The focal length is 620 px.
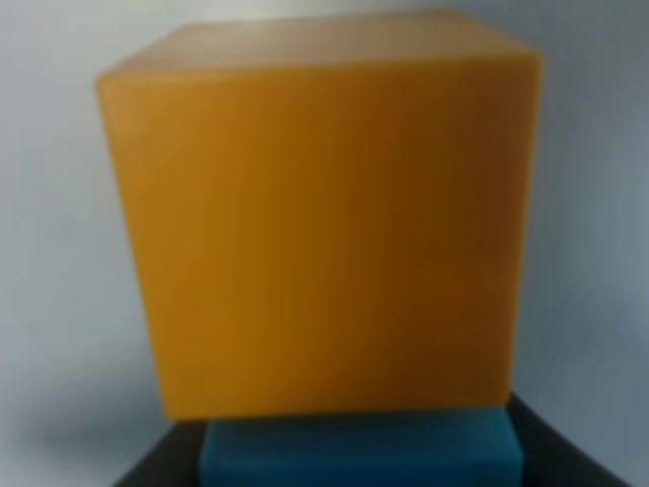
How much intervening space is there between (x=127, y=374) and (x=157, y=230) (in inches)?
2.97

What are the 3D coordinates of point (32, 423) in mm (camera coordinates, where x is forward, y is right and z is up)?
(146, -69, -42)

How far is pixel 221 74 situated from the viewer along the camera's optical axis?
6.9 cm

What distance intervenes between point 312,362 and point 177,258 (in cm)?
2.4

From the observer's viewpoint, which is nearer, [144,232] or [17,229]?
[144,232]

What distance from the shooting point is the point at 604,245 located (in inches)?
5.10

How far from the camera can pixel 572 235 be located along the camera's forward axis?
0.420 feet

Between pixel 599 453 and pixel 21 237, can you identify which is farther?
pixel 21 237

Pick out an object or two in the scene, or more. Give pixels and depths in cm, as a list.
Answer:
- cyan cube (360, 453): 9.6 cm

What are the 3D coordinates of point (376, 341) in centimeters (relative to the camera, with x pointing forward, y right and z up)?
(8.4, 0.7, -1.3)

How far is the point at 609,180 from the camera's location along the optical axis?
4.83 inches

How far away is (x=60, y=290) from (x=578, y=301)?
0.111 m

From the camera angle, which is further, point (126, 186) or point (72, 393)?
point (72, 393)

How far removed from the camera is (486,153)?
7.3 centimetres

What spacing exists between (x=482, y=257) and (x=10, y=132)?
0.090m

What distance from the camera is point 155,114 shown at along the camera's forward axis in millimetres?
71

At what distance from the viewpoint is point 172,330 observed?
0.274 feet

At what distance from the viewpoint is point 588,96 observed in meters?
0.116
